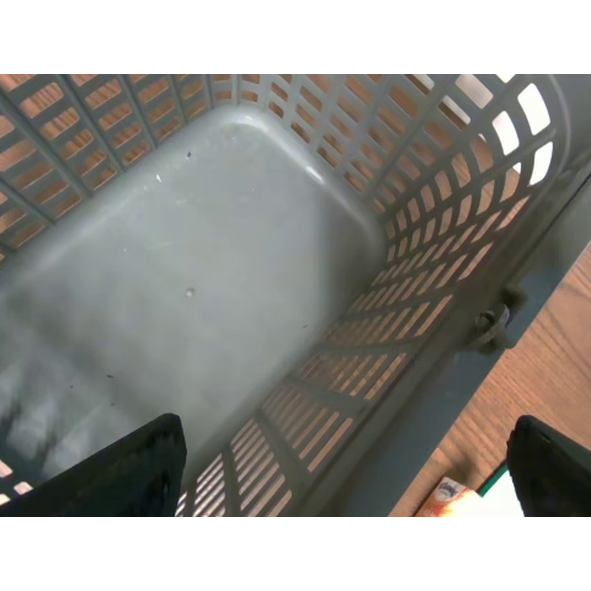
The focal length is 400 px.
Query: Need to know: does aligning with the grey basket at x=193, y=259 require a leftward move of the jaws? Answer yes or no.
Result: Yes.
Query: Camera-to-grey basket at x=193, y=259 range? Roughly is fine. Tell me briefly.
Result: It's roughly 37 cm from the lens.
